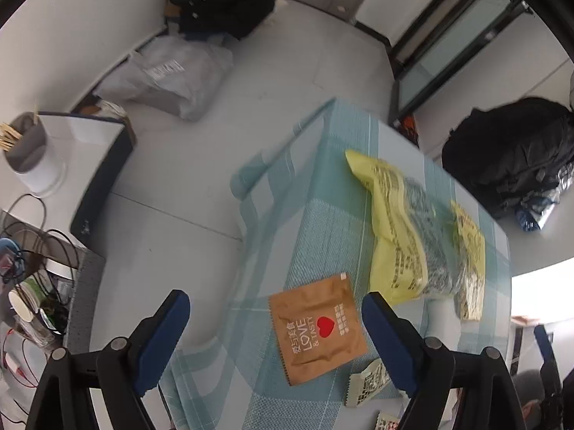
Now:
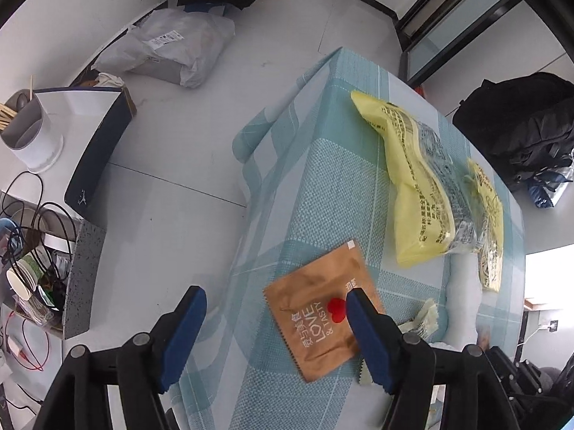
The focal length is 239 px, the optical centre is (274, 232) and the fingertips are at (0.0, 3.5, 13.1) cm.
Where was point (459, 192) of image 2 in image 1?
[437, 242]
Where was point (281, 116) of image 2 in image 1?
[278, 160]
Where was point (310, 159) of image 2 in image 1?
[305, 219]
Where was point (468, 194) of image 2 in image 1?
[449, 237]
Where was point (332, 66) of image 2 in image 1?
[327, 121]
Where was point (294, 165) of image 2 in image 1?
[290, 218]
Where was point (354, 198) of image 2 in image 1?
[342, 254]
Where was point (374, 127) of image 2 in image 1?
[363, 184]
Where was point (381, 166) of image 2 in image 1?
[367, 220]
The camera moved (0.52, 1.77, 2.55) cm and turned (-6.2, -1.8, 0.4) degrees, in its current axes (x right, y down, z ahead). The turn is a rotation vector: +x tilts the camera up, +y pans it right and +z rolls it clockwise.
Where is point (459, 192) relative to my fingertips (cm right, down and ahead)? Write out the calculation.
Same point in image 1: (437, 242)
Lens distortion: too large to triangulate
Depth: about 14.7 cm
Right of the camera: about 14.9 cm
Down from the camera: about -3.2 cm
From the fingertips = (right, down, depth) - fingertips = (14.9, -3.2, 14.7) - (0.0, 3.5, 13.1) = (14.9, -6.7, 1.6) cm
Between the fingers? no
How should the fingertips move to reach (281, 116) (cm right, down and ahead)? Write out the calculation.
Same point in image 1: (278, 160)
Lens distortion: too large to triangulate
Depth: about 28.6 cm
Right of the camera: about 1.0 cm
Down from the camera: about -15.2 cm
From the fingertips = (right, down, depth) - fingertips = (1.0, -15.2, 28.6) - (0.0, 3.5, 13.1) = (1.0, -18.7, 15.5) cm
Between the fingers? no
